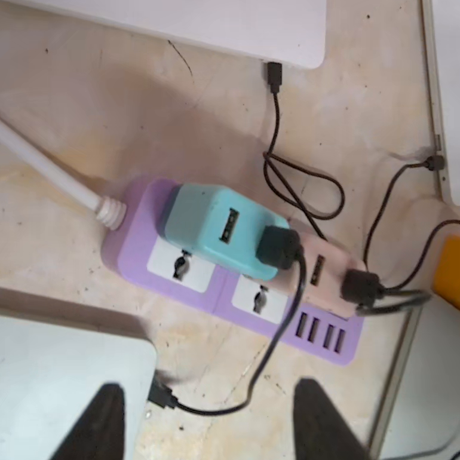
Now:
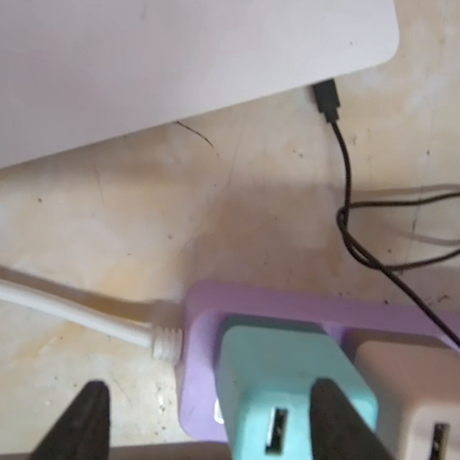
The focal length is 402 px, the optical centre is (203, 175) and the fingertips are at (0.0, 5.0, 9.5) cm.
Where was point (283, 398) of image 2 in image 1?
[236, 201]
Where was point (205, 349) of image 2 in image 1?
[152, 211]
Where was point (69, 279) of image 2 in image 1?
[43, 128]
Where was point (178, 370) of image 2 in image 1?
[115, 235]
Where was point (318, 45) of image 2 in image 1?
[280, 35]
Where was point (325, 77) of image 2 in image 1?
[278, 60]
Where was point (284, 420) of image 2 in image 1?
[234, 220]
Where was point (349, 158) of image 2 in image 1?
[279, 121]
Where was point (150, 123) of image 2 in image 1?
[159, 30]
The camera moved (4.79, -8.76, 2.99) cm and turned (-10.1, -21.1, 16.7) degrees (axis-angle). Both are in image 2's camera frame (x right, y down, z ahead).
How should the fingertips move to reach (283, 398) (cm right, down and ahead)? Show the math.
In image 1: (236, 201)
Lens distortion: small
Without the rotation = (236, 201) rotated by (10.1, 21.1, -16.7) degrees = (392, 94)
Disparity in y = 94 - 398 = -304 px
Pixels from centre = 94 - 175 = -81 px
Depth = (focal length * move down - pixels from centre * move ahead) / disparity = (402 * (-8.76) - (-81) * 2.99) / (-304) = (-3521.52 - (-242.19)) / (-304) = -3279.33 / (-304) = 10.8 cm
Right of the camera: about 2.1 cm
Down from the camera: about 5.6 cm
Offset = (right, down, depth) - fingertips = (2.1, 5.6, 10.8) - (0.0, 5.0, 9.5) = (2.1, 0.6, 1.3) cm
Between the fingers? maybe
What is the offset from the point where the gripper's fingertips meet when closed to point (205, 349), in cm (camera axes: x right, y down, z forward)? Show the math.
In image 1: (152, 211)
Lens distortion: small
Without the rotation = (152, 211) rotated by (10.1, 21.1, -16.7) degrees = (303, 132)
Disparity in y = 132 - 349 = -217 px
Pixels from centre = 132 - 175 = -43 px
Depth = (focal length * move down - pixels from centre * move ahead) / disparity = (402 * (-8.76) - (-43) * 2.99) / (-217) = (-3521.52 - (-128.57)) / (-217) = -3392.95 / (-217) = 15.6 cm
Right of the camera: about 0.1 cm
Down from the camera: about 6.3 cm
Offset = (right, down, depth) - fingertips = (0.1, 6.3, 15.6) - (0.0, 5.0, 9.5) = (0.1, 1.3, 6.1) cm
Between the fingers? no
